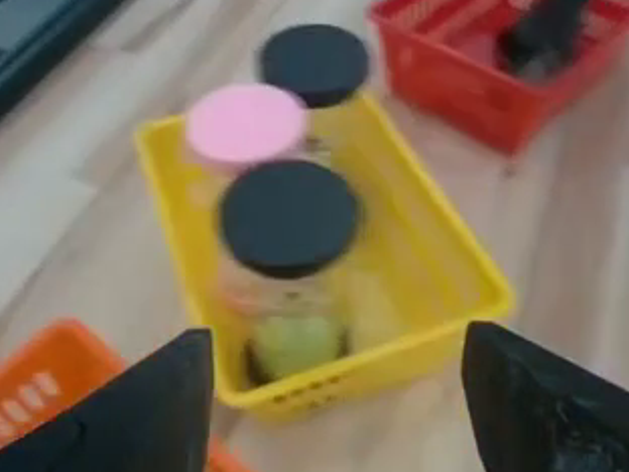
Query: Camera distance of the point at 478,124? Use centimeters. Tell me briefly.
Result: Looking through the camera, the point at 478,124 is about 36.7 centimeters away.
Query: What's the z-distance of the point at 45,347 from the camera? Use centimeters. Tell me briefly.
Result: Seen from the camera, the point at 45,347 lies at a depth of 23.1 centimeters.
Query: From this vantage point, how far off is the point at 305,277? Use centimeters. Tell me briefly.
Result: The point at 305,277 appears at a camera distance of 20.4 centimeters.
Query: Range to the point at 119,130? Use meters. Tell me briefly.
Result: Measured from the camera, the point at 119,130 is 0.392 meters away.
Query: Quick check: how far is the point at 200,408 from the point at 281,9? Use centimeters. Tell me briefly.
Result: The point at 281,9 lies at a distance from the point at 200,408 of about 42.7 centimeters.
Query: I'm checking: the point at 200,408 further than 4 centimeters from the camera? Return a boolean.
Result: True
